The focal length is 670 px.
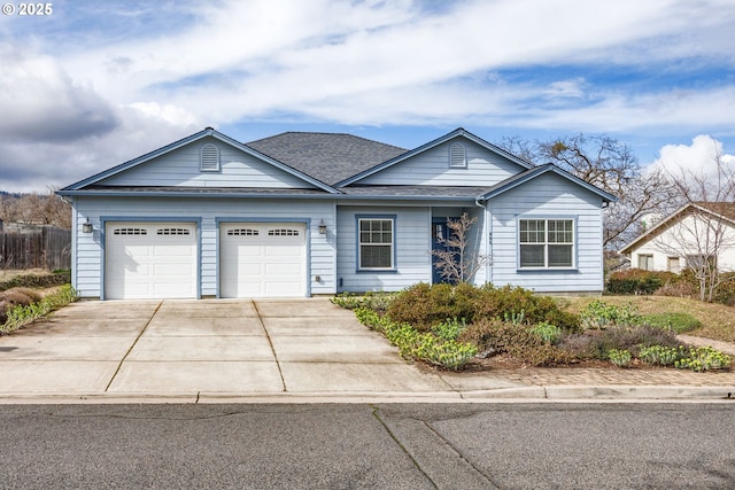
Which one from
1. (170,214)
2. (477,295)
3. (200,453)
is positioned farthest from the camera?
(170,214)

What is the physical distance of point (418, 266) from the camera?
1989cm

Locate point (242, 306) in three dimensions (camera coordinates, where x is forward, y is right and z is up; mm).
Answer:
(16469, -3062, -1524)

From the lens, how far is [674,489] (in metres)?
5.15

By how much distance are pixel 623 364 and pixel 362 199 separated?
10174mm

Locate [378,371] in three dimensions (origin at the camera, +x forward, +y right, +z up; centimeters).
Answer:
(959, 16, -181)

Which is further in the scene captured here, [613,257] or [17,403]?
[613,257]

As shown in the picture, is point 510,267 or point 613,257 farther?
point 613,257

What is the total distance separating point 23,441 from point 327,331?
740cm

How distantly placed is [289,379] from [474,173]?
44.2 ft

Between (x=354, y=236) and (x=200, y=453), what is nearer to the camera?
(x=200, y=453)

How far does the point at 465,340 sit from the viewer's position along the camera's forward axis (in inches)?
431

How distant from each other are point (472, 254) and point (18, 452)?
16.1 m

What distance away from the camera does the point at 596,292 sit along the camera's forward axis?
2014 cm

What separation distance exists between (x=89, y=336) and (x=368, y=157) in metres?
13.6

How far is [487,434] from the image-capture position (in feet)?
21.8

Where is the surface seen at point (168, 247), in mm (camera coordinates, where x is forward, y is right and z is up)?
(18125, -5389, -62)

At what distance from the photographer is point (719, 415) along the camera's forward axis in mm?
7637

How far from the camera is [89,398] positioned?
25.8ft

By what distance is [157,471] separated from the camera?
535 cm

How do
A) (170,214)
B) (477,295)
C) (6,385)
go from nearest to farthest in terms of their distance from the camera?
(6,385), (477,295), (170,214)

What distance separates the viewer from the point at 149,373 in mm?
9109

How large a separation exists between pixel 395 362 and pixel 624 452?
4.55 m
